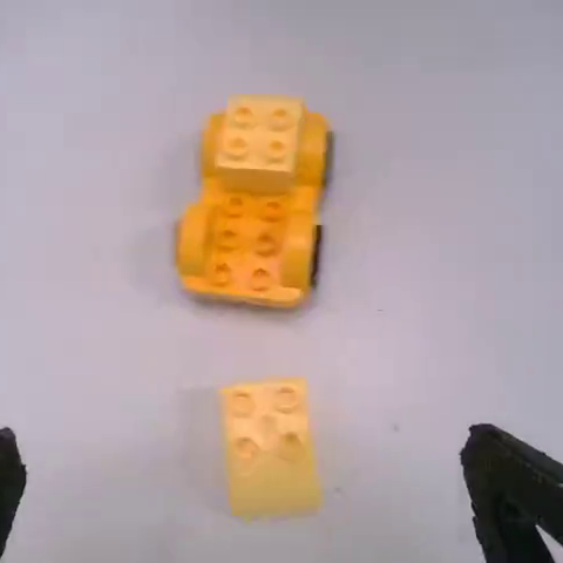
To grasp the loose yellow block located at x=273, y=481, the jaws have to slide right.
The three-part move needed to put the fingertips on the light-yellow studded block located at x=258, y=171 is 0.6 cm to the right, 3.3 cm up and 11.6 cm forward.
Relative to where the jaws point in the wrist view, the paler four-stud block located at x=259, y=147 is 4.1 cm up.
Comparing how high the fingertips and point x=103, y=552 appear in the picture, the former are higher.
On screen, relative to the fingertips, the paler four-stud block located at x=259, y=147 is higher.
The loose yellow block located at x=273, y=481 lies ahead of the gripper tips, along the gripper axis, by 4.3 cm.
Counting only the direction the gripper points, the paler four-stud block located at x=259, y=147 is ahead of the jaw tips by 12.2 cm.
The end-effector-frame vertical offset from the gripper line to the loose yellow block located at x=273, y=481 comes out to 5.9 cm down.
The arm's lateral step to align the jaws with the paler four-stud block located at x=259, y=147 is 0.7 cm to the right.
